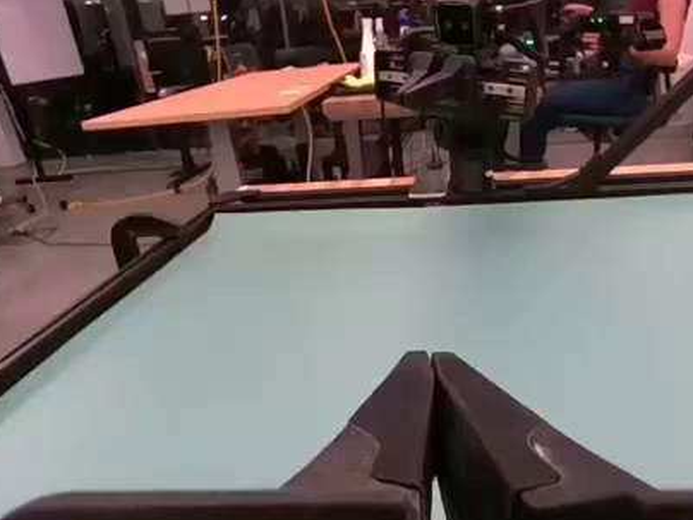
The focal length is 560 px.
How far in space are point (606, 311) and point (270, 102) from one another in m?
1.557

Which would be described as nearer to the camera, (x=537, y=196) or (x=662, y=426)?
(x=662, y=426)

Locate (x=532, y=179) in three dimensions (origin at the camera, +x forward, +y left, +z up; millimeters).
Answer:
(774, -263, 113)

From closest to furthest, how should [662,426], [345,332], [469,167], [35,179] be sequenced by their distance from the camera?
[662,426] < [345,332] < [469,167] < [35,179]

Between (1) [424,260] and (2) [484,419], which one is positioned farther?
(1) [424,260]

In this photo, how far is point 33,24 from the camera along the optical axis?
390.6cm

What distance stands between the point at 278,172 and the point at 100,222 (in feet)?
5.211

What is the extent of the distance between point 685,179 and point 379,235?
441mm

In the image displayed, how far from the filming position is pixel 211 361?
456mm

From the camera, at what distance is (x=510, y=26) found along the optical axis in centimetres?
59.9

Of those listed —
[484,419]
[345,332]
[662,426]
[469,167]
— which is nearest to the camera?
[484,419]

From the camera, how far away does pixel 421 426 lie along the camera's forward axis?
0.238ft

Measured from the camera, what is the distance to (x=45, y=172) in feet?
13.415

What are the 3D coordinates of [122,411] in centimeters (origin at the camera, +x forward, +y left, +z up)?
(40.0, 15.9, -10.8)

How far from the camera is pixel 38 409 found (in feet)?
1.360

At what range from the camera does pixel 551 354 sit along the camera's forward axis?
0.406 metres

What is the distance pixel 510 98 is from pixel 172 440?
443 millimetres

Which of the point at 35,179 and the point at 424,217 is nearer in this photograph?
the point at 424,217

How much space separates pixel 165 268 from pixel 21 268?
2725mm

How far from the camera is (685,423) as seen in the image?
1.034ft

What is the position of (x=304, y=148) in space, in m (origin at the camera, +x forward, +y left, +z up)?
(2.441, 0.178, 0.480)

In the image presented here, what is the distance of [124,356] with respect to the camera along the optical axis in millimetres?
482

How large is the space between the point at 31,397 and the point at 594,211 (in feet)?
2.098
